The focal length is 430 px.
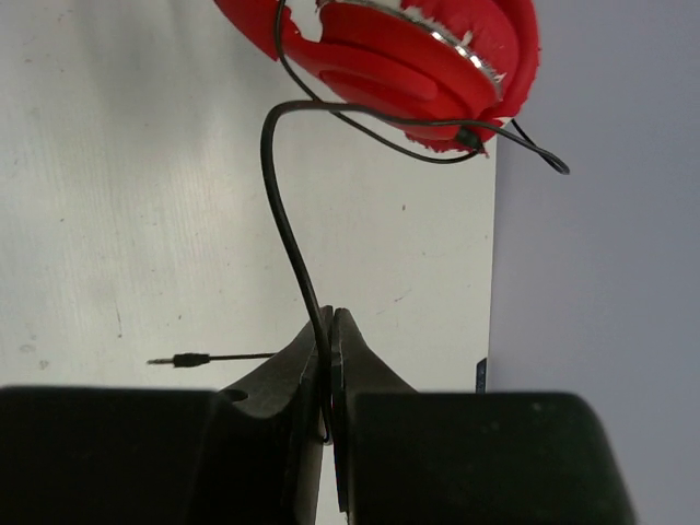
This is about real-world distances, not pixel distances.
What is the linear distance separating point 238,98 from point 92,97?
10.8cm

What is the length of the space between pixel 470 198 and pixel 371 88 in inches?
18.29

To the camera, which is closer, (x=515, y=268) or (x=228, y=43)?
(x=228, y=43)

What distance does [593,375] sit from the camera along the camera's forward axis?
23.78 inches

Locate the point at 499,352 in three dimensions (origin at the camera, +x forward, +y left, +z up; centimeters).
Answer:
(70.5, -24.6, -13.8)

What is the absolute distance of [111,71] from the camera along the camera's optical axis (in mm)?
281

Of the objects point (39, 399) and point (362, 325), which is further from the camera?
point (362, 325)

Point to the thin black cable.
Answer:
[287, 223]

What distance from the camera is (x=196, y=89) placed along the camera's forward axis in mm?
321

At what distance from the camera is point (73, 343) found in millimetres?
289

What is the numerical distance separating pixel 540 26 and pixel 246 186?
0.465m

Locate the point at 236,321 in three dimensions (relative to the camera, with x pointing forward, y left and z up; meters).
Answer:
(0.375, 0.100, -0.046)

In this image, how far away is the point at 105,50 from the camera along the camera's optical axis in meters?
0.277

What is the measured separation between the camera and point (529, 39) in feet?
0.635

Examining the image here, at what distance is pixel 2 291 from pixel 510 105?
0.306 metres

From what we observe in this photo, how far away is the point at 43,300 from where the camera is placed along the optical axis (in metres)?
0.274

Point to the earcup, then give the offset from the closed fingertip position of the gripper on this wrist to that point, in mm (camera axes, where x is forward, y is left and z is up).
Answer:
[405, 55], offset (7, -27, 95)

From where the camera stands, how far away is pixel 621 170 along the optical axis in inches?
20.74

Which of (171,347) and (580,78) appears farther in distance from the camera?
(580,78)

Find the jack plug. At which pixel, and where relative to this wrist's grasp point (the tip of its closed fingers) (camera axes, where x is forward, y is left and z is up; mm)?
(181, 360), offset (195, 131, -57)
